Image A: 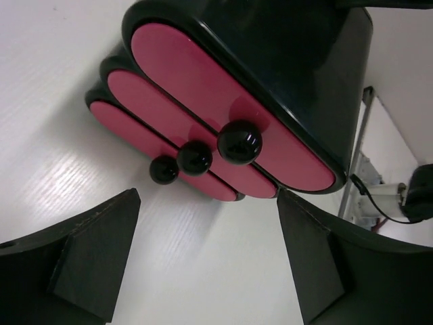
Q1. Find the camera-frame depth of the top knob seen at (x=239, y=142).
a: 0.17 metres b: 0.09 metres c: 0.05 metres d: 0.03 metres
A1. a

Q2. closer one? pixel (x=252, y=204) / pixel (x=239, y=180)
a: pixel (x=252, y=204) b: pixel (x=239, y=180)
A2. b

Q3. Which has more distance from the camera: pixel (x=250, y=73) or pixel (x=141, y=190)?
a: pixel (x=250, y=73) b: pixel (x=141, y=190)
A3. b

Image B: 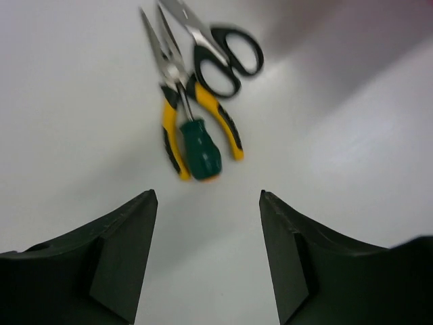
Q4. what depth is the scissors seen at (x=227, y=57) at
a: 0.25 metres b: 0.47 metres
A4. a

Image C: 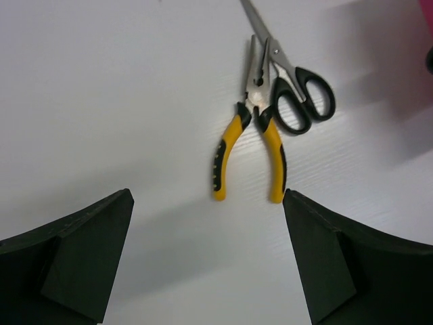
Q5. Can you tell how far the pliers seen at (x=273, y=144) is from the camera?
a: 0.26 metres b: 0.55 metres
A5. a

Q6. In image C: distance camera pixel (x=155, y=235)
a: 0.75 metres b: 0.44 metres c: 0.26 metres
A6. c

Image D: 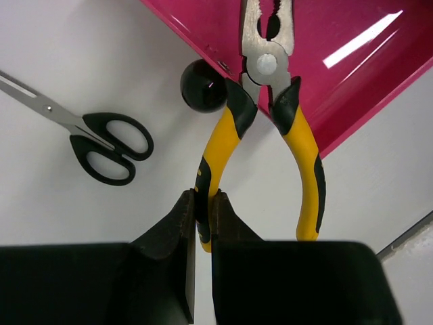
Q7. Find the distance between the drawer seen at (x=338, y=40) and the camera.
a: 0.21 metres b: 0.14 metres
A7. a

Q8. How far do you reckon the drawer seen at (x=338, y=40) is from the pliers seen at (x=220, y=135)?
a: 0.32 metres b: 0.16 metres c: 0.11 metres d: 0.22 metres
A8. b

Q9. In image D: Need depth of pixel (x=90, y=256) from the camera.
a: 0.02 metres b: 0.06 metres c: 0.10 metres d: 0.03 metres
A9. d

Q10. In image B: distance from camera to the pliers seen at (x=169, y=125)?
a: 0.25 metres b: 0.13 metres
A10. a

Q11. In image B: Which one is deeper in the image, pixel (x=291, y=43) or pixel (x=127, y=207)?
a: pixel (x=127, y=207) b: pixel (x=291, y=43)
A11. b

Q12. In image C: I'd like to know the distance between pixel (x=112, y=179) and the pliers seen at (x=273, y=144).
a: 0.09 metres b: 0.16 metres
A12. b

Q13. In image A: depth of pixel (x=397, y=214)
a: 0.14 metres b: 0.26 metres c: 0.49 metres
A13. c

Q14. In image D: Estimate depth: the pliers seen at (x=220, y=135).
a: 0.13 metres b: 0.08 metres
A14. a

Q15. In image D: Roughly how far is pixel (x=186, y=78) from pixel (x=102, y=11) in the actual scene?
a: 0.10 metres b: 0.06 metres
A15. a

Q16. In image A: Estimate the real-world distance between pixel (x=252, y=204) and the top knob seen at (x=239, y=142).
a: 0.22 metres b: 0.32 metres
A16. a

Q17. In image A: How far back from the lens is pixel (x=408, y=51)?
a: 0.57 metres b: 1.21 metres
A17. a

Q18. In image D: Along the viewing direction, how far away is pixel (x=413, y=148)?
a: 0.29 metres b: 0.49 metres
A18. a

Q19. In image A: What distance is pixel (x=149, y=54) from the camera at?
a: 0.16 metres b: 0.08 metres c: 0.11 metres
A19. a

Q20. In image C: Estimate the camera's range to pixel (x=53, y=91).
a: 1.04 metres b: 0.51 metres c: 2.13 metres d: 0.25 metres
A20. d

